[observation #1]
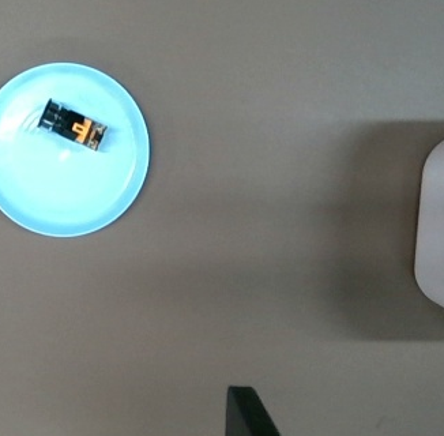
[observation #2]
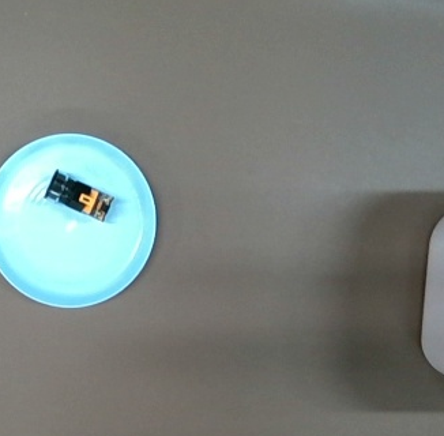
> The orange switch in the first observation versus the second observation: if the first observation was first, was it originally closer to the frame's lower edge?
no
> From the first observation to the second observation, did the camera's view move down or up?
up
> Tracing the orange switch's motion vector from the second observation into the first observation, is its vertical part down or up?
up
